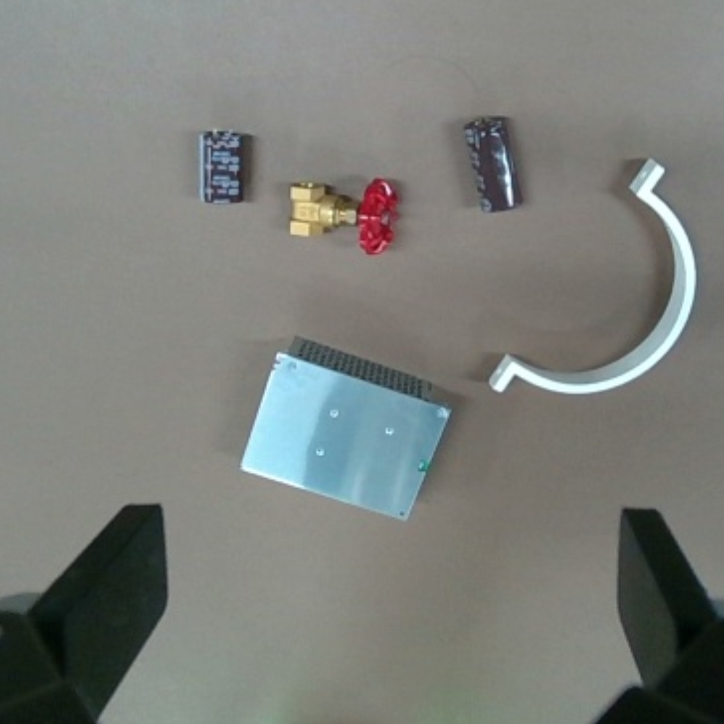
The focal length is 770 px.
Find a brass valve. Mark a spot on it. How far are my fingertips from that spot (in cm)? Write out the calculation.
Where the fingertips would meet: pixel (391, 550), depth ≈ 16.4 cm
Brass valve: pixel (321, 211), depth ≈ 52.8 cm
Ahead = object depth - fingertip depth = 52.8 - 16.4 = 36.4 cm
Right of the fingertips ≈ -7.1 cm
Down from the fingertips ≈ -9.4 cm
Straight-line distance = √(ahead² + right² + down²) = √(36.4² + (-7.1)² + (-9.4)²) = 38.3 cm
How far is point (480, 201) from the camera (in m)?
0.551
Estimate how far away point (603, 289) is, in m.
0.571
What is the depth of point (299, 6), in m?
0.517
